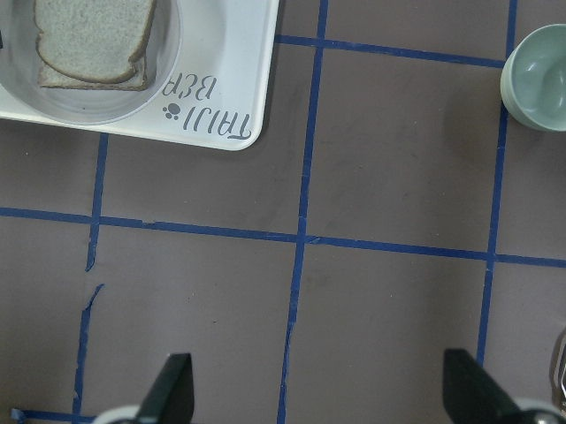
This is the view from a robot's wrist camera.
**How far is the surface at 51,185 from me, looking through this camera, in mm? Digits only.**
482

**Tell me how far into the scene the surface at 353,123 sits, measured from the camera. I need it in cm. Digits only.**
50.1

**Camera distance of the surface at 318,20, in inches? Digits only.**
19.6

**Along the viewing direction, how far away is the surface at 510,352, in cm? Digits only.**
51.1

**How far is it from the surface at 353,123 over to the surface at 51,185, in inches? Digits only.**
14.4

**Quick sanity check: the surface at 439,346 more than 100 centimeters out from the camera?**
No.

